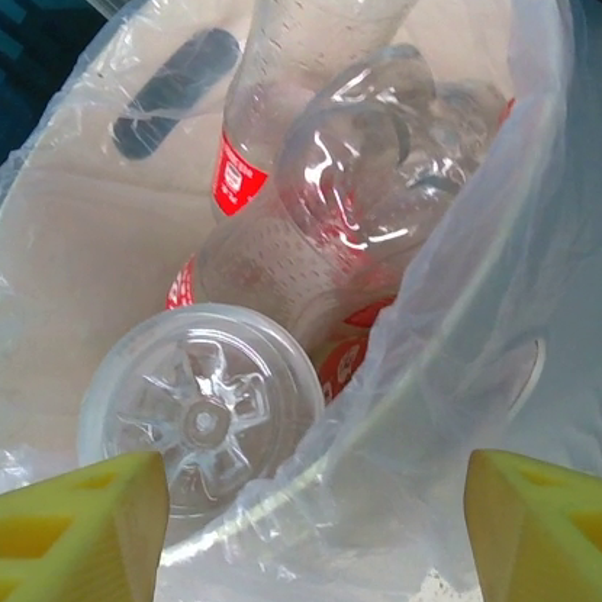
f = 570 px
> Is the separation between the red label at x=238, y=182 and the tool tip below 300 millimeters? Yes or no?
yes
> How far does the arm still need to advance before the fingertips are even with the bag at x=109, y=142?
9.4 inches from the fingertips.
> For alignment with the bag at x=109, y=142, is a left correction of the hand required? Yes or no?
yes
